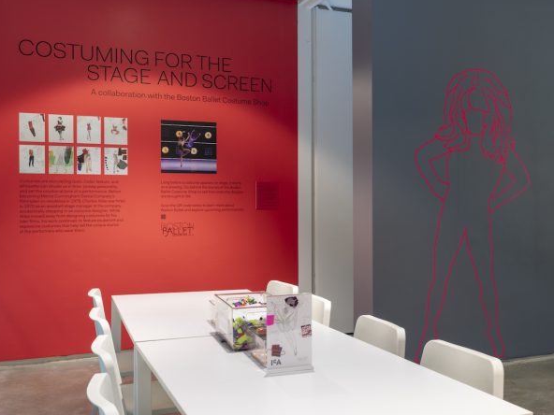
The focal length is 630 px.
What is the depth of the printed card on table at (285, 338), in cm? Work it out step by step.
Edge pixels: (288, 294), (289, 373)
Real span ≈ 25.0 cm
Apparent span = √((289 - 288)² + (373 - 294)²) = 79 px
Depth = focal length · real span / apparent span = 630 · 25.0 / 79 = 199.4 cm
